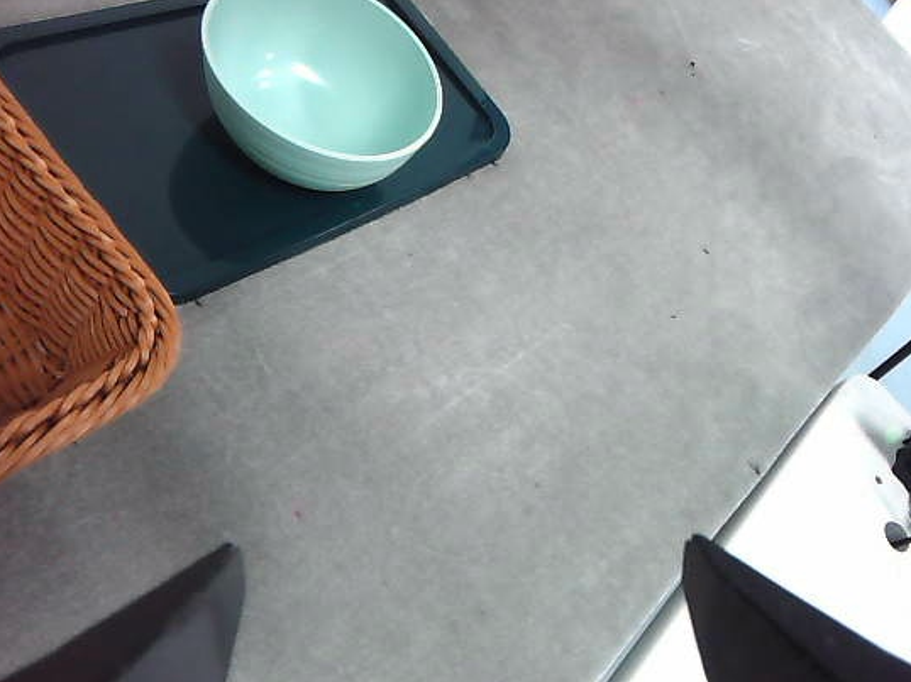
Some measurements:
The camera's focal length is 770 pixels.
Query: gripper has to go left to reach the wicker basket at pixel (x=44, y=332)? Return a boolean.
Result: true
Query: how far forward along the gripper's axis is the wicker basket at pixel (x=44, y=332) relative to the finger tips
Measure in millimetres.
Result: approx. 193mm
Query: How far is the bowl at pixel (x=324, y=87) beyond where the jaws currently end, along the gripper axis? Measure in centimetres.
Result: approx. 36.4cm
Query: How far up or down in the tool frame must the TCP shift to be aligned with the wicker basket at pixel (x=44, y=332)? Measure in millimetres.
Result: down: 21mm
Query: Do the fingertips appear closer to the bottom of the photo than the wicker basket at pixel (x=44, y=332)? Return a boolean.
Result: true
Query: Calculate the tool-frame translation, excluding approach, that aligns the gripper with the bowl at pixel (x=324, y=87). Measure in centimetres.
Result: left: 8.2cm, up: 7.2cm
